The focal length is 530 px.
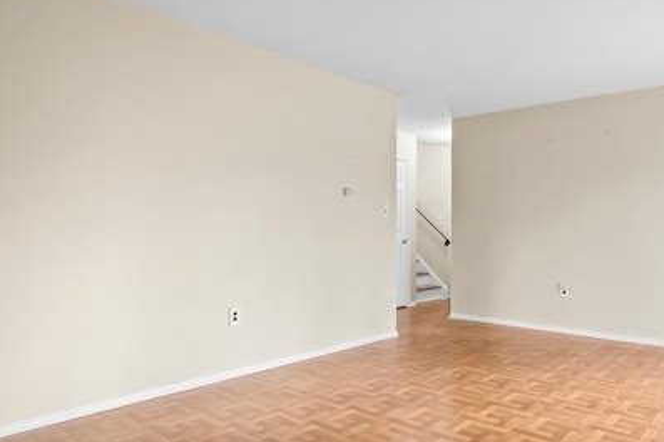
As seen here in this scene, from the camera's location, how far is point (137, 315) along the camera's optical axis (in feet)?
11.6

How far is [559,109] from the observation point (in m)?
5.45

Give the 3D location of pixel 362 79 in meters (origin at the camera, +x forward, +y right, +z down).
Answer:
(5.00, 0.30, -1.33)

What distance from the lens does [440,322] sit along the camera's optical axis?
241 inches

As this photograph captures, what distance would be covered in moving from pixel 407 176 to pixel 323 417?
15.9 ft

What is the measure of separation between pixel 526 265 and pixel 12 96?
4.82 m

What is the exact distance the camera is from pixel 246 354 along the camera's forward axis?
13.6 ft

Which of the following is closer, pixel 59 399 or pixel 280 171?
pixel 59 399

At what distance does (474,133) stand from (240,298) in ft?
11.7

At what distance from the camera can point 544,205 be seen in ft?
18.3

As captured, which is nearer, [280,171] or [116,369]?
[116,369]

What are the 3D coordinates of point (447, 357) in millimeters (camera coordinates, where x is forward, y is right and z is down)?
(4463, 992, 1157)

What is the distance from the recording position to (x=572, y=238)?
533cm

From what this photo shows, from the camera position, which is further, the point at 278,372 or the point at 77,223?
the point at 278,372

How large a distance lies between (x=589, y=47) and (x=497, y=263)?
2786 millimetres

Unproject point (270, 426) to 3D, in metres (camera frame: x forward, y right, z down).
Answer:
(3.04, -0.33, 1.14)

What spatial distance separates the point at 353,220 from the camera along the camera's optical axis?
5075 millimetres

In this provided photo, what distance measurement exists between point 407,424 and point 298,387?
1.02 m

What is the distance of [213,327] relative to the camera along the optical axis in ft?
13.0

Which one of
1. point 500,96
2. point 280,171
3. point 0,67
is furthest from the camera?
point 500,96

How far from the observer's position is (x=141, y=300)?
3.55m

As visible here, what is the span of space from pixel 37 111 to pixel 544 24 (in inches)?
124

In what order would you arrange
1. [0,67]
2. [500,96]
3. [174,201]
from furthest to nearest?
[500,96]
[174,201]
[0,67]
